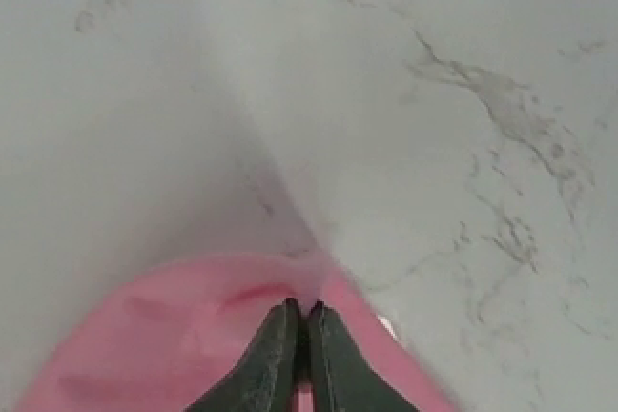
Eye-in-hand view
How much do the fingers need to go left or right to get in line with the pink cloth @ (161, 340), in metres? Use a full sentence. The sideways correction needed to align the end effector with the pink cloth @ (161, 340) is 0.046 metres left.
Quick check: fingertips to the pink cloth @ (161, 340), along the approach axis, how far, in metres? Use a full sentence. Along where the gripper points, the separation between its tips and the pink cloth @ (161, 340) is 0.044 metres.
